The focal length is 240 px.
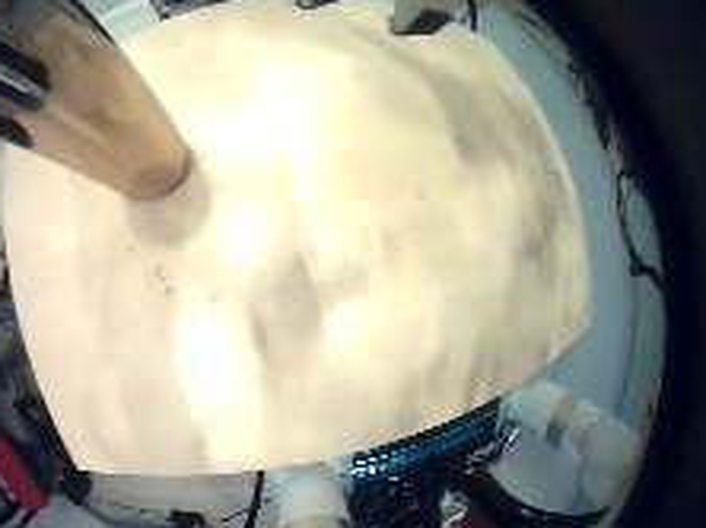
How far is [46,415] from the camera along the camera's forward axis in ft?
1.10

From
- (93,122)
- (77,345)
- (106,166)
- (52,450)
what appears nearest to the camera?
(93,122)

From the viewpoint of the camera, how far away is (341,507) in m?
0.22

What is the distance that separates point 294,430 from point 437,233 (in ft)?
1.02

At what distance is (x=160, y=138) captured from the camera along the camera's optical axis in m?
0.16

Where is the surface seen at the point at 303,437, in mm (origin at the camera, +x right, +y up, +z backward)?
(-43, -220, -257)

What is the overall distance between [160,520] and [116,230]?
175.0 cm

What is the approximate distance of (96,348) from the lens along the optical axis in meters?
0.16

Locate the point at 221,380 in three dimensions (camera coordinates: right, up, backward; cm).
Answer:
(-14.4, -13.6, -22.5)

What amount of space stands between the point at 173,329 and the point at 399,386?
29.7cm

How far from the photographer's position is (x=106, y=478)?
1.468ft

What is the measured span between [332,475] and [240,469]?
14.0 centimetres

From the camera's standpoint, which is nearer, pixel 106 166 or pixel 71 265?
pixel 106 166

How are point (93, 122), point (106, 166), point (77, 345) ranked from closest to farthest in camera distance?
point (93, 122) < point (106, 166) < point (77, 345)

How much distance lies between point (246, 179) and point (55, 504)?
2133mm

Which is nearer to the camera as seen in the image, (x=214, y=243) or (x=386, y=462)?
(x=214, y=243)

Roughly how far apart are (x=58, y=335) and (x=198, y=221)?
273 millimetres

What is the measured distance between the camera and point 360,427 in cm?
28.5

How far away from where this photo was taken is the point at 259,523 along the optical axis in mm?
790

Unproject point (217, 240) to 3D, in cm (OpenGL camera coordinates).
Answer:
(-14.4, 3.2, -23.8)

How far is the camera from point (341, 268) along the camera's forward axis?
0.28 m

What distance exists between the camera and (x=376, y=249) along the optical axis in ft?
0.99

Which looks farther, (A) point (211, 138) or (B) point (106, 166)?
(A) point (211, 138)
